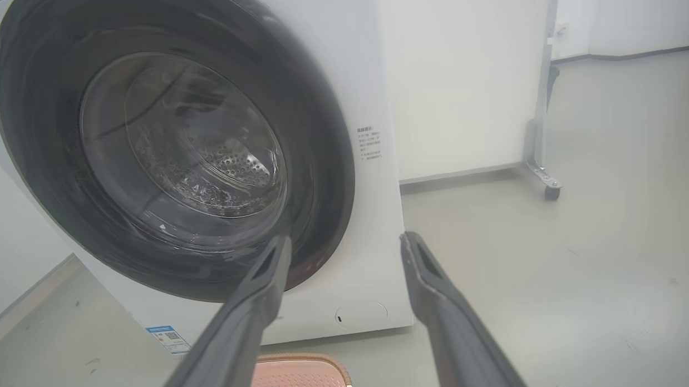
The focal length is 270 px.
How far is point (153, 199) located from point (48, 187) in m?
0.123

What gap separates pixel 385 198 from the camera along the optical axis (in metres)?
0.412

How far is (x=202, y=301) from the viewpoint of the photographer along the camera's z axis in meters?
0.484

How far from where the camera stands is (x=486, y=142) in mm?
998

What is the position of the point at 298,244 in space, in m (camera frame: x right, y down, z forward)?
(-0.072, 0.080, 0.420)

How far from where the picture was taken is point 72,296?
3.148 ft

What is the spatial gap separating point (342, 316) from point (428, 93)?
2.440 feet

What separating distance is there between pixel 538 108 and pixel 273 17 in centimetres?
96.8

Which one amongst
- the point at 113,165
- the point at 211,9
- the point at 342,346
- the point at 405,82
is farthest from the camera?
the point at 405,82

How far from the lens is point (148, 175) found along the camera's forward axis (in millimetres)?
422

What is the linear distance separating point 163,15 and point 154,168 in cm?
22.5

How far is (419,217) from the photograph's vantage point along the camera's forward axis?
952mm

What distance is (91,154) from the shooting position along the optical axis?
37.8 centimetres

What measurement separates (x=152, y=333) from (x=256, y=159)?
0.474 meters

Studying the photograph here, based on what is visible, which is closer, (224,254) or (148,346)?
(224,254)

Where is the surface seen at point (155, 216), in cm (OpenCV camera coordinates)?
(-31.0, 3.8, 44.3)

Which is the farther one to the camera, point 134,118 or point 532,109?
point 532,109

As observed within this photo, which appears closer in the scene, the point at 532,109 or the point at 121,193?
the point at 121,193

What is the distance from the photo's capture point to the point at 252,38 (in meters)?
0.289

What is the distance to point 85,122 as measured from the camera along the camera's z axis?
35.7 centimetres

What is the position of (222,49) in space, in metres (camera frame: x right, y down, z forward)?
(-0.129, -0.153, 0.302)

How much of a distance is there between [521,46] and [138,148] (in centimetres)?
100.7

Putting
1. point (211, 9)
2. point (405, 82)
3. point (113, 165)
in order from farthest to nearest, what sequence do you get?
point (405, 82), point (113, 165), point (211, 9)
